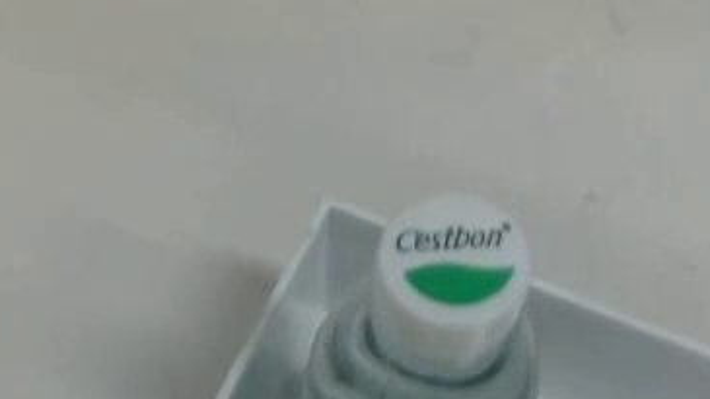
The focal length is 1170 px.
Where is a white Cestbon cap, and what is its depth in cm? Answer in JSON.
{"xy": [452, 277], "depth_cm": 21.8}
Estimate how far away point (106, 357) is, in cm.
41.0
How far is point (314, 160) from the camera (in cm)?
44.7
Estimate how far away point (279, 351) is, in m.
0.37
